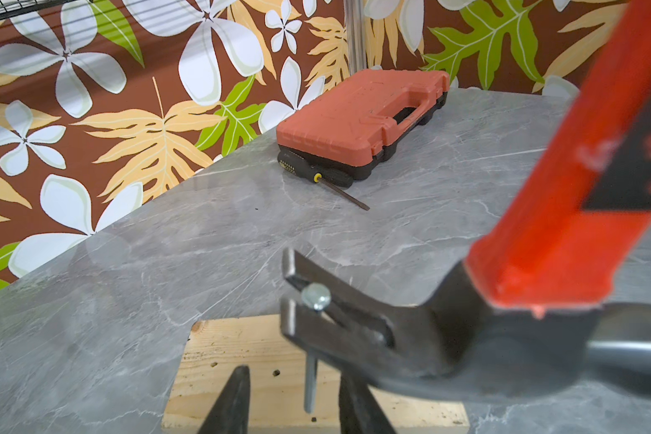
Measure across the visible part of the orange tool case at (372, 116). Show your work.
Real span ≈ 31.5 cm
Edge pixels: (290, 172), (442, 71)
Apparent span = √((442 − 290)² + (172 − 71)²) = 182 px
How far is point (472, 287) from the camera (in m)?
0.062
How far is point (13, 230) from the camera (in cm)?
42.8
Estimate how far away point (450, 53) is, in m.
0.607
